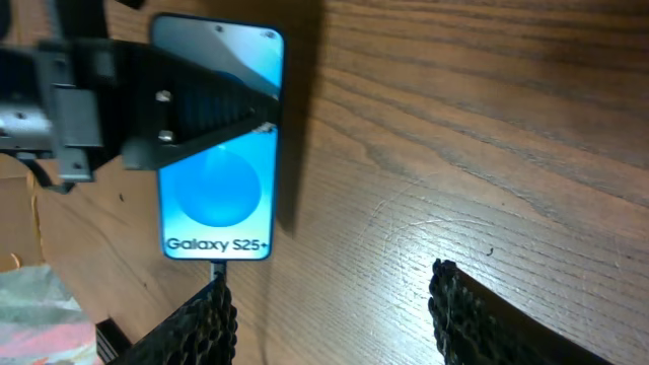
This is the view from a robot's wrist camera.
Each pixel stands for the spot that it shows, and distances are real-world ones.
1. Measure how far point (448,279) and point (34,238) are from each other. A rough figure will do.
Approx. 0.96 meters.
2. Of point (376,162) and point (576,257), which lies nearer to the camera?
Point (576,257).
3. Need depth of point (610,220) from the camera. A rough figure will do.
Approx. 0.14 meters.
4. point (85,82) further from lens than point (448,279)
Yep.
